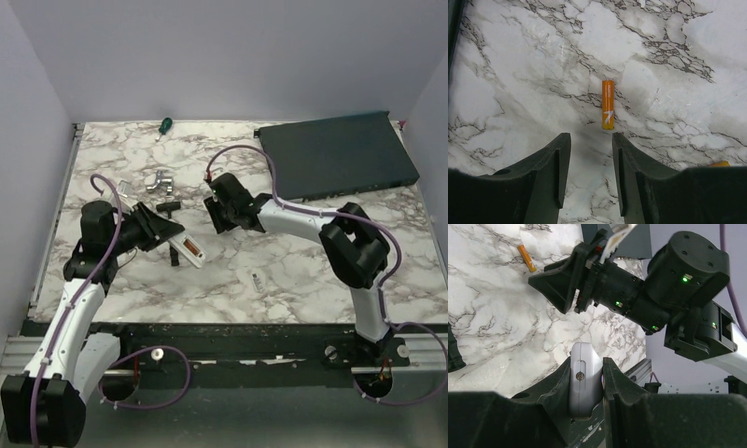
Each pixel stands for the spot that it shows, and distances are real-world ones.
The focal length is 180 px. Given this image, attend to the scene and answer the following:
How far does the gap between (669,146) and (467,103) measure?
0.641 ft

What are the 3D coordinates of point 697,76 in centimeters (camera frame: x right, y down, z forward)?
(8.7, -3.2, 16.0)

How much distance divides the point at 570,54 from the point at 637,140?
0.326 ft

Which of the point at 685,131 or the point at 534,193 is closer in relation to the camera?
the point at 534,193

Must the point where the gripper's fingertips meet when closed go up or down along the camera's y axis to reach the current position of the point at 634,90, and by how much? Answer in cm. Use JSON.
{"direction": "up", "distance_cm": 4.0}

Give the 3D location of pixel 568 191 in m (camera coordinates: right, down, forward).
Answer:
(-0.030, 0.078, 0.183)

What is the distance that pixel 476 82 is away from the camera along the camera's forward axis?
170mm

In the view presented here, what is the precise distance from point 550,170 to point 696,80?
0.469 ft

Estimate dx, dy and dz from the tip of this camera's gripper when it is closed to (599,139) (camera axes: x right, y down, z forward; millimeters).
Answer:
(7, 6, 24)

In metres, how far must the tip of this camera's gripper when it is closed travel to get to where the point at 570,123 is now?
0.03

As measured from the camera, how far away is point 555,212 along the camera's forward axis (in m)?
0.10

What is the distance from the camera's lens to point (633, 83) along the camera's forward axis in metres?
0.16

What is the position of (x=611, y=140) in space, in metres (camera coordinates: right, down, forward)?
(0.012, 0.026, 0.173)

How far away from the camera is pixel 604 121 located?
0.16 metres

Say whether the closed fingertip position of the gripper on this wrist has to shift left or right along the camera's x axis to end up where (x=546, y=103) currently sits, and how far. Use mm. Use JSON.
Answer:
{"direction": "left", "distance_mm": 42}

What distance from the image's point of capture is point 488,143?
0.588 feet

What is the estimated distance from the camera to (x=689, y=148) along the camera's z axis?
0.560ft

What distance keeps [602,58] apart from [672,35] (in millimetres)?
63

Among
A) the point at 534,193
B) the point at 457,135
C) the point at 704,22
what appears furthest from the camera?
the point at 457,135

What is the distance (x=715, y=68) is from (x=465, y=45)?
0.22m

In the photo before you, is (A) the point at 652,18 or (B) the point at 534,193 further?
(A) the point at 652,18

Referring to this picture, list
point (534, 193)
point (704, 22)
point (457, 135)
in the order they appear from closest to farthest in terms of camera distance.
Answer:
point (534, 193) < point (704, 22) < point (457, 135)

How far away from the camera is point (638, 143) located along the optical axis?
17.2 cm

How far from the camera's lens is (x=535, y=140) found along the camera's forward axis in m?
0.18

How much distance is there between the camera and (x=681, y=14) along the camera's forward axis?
0.15 m

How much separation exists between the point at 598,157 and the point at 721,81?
13.0cm

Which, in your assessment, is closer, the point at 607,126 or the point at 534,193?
the point at 534,193
